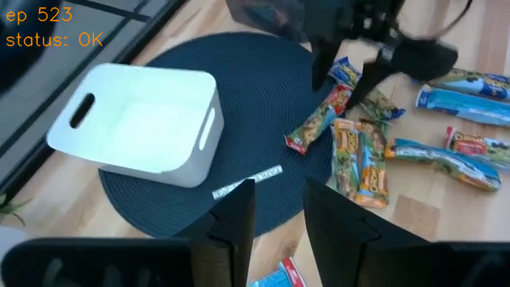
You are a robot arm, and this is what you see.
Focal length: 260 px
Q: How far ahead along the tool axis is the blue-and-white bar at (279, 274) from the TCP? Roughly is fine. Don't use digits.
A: one hundred sixteen millimetres
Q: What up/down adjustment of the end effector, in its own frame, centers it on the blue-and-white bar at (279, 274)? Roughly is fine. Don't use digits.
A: down: one hundred sixty-nine millimetres
